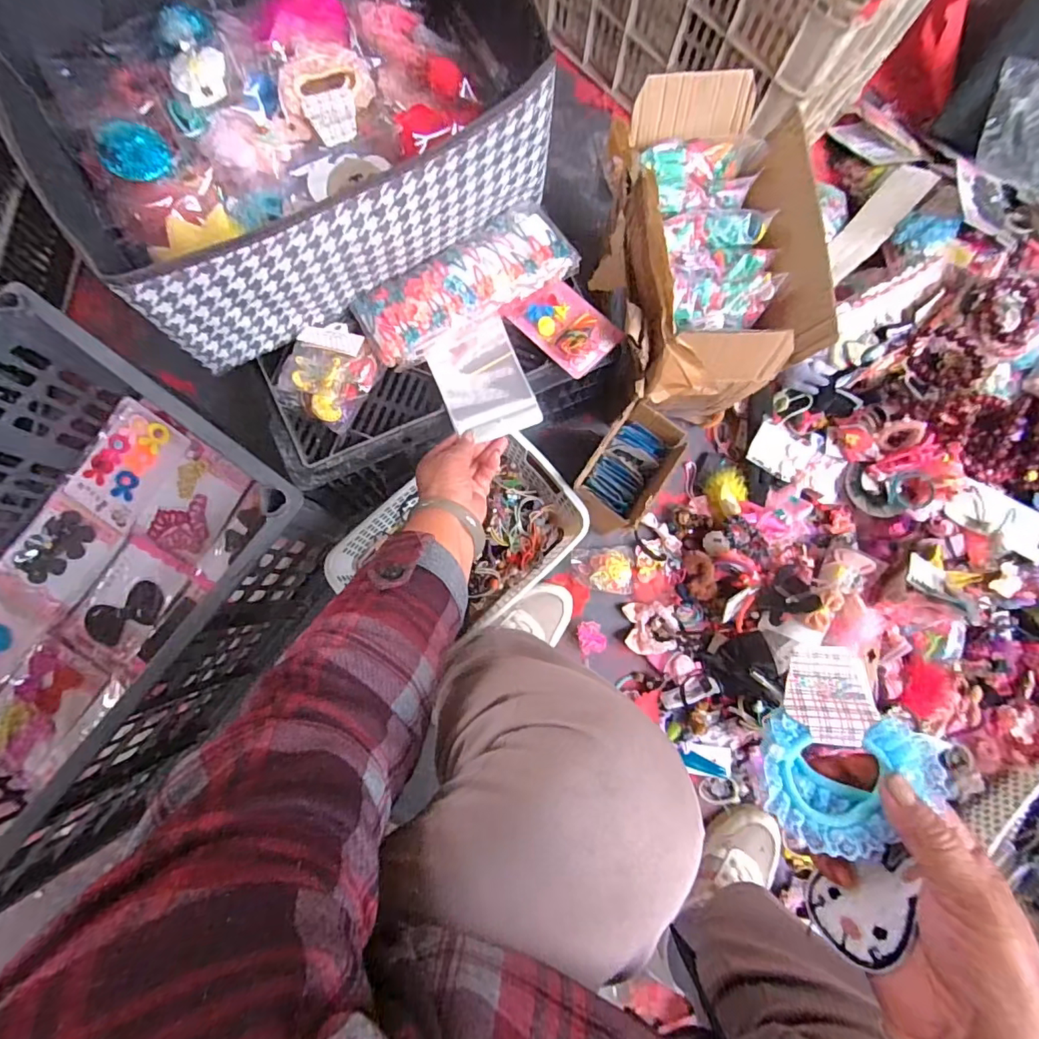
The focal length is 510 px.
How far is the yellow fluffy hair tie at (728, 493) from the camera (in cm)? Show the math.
Endpoints: (726, 467), (726, 519)
True size ~ 7.3 cm
Apparent size = 519 - 467 = 52 px
Distance from the camera = focal length * true size / apparent size = 510 * 7.3 / 52 = 71.6 cm
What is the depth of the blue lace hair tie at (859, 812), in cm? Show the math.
Endpoints: (763, 786), (949, 788)
True size ~ 9.8 cm
Apparent size = sqrt((949 - 763)**2 + (788 - 786)**2) = 186 px
Distance from the camera = focal length * true size / apparent size = 510 * 9.8 / 186 = 26.9 cm
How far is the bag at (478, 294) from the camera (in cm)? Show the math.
Endpoints: (368, 339), (559, 230)
True size ~ 23.1 cm
Apparent size = sqrt((559 - 368)**2 + (339 - 230)**2) = 220 px
Distance from the camera = focal length * true size / apparent size = 510 * 23.1 / 220 = 53.5 cm
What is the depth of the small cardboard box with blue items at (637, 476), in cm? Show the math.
Endpoints: (664, 416), (591, 529)
True size ~ 18.0 cm
Apparent size = sqrt((664 - 591)**2 + (529 - 416)**2) = 135 px
Distance from the camera = focal length * true size / apparent size = 510 * 18.0 / 135 = 68.0 cm
